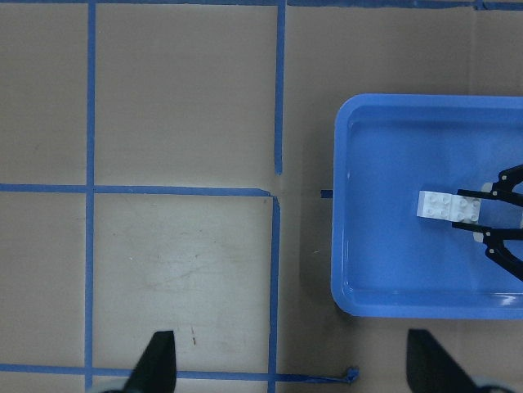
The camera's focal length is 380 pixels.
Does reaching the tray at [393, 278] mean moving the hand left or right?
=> right
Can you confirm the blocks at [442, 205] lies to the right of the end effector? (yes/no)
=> yes
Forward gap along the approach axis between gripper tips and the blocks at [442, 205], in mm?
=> 304
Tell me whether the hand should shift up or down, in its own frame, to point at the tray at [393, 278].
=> down
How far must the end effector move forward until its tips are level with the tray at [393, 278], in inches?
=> 12.5
